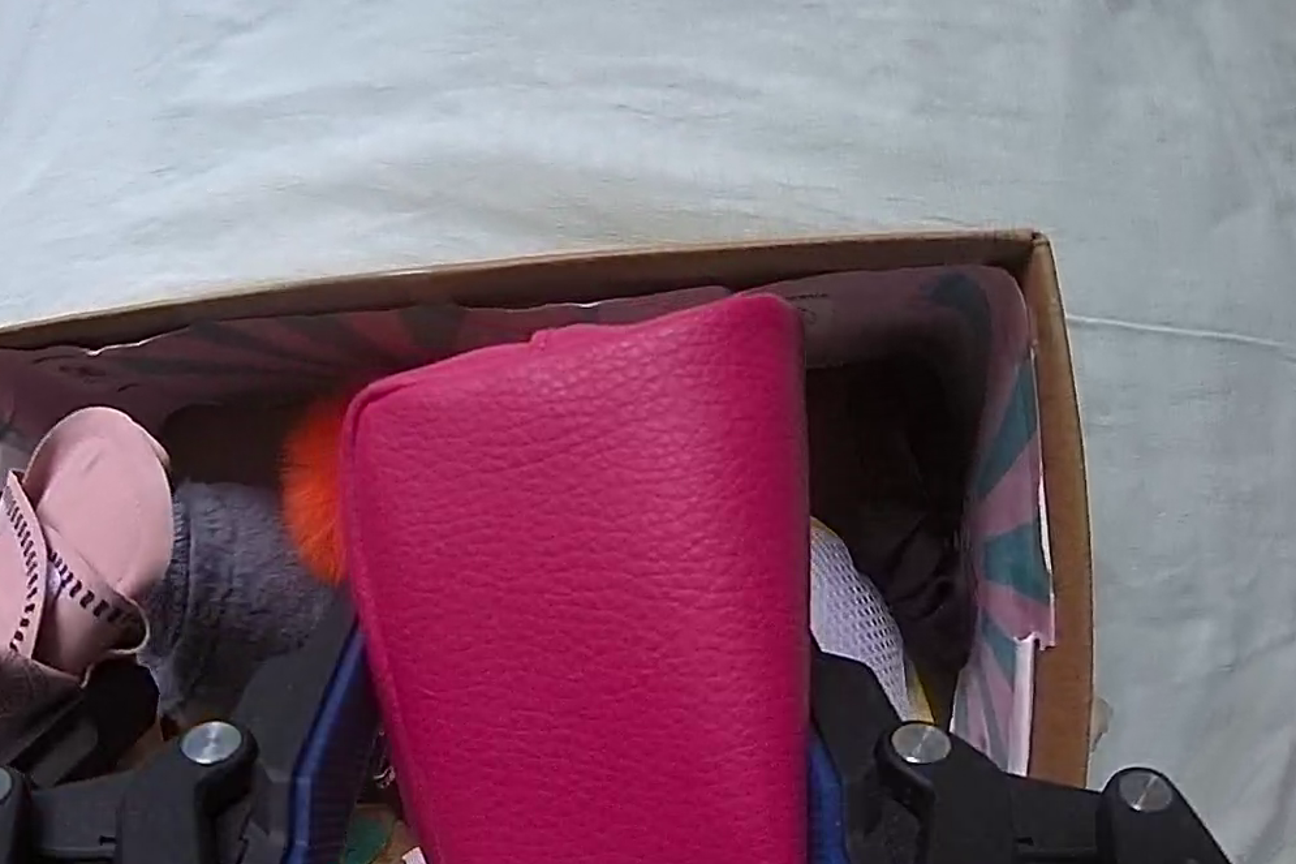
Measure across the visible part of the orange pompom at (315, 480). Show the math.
Real size: about 4.8 cm
Edge pixels: (310, 571), (320, 399)
Apparent size = sqrt((320 - 310)^2 + (571 - 399)^2) = 172 px
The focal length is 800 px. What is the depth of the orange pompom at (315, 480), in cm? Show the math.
Depth = focal length * real size / apparent size = 800 * 4.8 / 172 = 22.3 cm
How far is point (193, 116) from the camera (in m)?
0.324
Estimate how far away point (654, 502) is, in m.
0.088
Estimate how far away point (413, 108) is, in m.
0.290
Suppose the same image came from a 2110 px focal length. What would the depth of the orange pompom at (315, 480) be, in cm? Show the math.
Depth = focal length * real size / apparent size = 2110 * 4.8 / 172 = 58.9 cm
